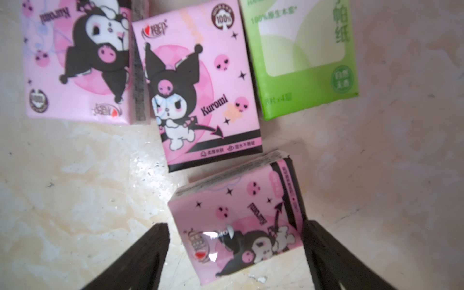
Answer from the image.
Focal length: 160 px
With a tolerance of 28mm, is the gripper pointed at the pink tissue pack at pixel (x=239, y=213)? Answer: Yes
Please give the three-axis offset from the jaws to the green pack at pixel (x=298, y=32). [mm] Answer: Head 31mm right, 97mm up and 31mm forward.
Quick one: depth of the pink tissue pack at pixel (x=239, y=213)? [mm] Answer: 88mm, roughly.
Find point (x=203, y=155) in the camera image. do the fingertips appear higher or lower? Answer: In the camera image, the fingertips appear lower than point (x=203, y=155).
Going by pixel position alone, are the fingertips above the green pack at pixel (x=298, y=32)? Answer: No.
